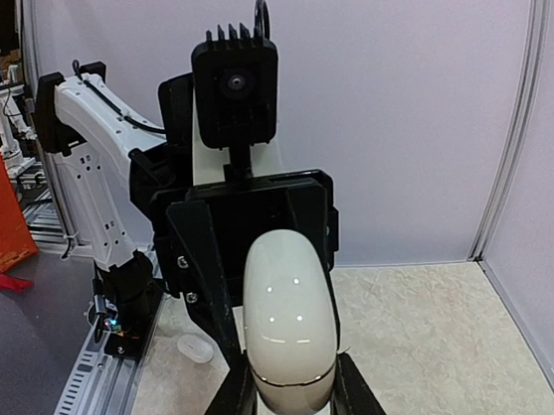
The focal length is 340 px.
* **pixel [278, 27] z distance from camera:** 20.8 in
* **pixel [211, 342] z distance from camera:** 21.6 in
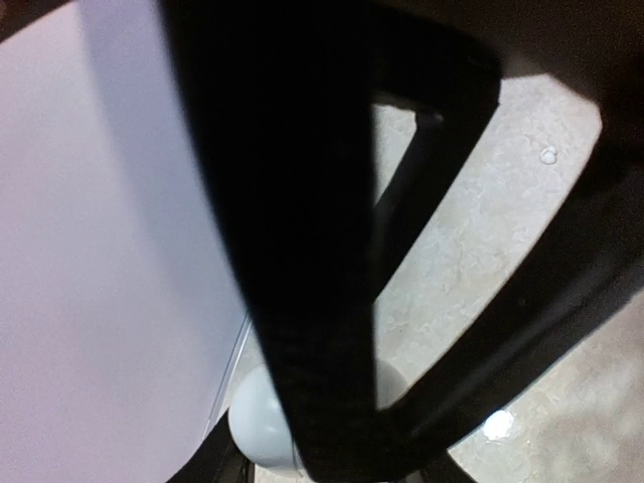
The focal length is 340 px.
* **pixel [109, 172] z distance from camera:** 18.2 in
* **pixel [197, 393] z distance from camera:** 22.0 in
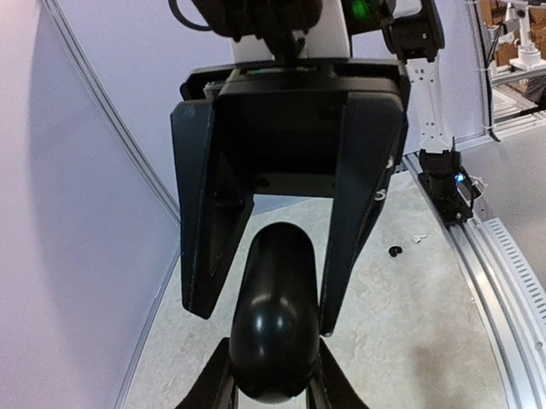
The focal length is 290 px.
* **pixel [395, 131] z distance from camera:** 3.4 in
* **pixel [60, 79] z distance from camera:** 23.4 in
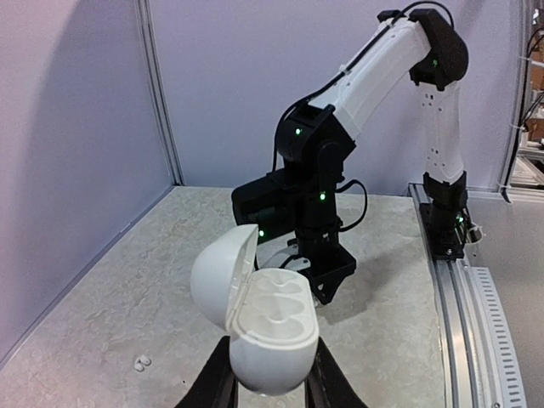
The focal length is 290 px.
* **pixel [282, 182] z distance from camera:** 13.0 in
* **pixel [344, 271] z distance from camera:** 14.4 in
